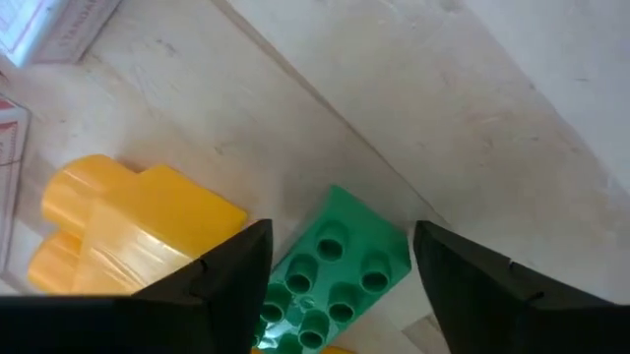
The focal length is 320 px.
Q: Could you estimate how far the small green brick seen at (335, 276) is from the camera?
A: 17 cm
B: 10 cm
A: B: 10 cm
Q: Estimate depth: point (255, 207).
A: 18 cm
B: 7 cm
C: 11 cm
D: 4 cm
A: C: 11 cm
Q: Find the distance between point (443, 48) and the camera.
A: 8 cm
B: 4 cm
A: A: 8 cm
Q: What is the Euclidean distance between the yellow-orange brick seen at (138, 226) and the small green brick seen at (335, 276)?
A: 3 cm
B: 6 cm
C: 10 cm
D: 17 cm
A: B: 6 cm
Q: Can you tell how far the yellow-orange brick seen at (138, 226) is from the camera?
A: 17 cm
B: 8 cm
A: B: 8 cm
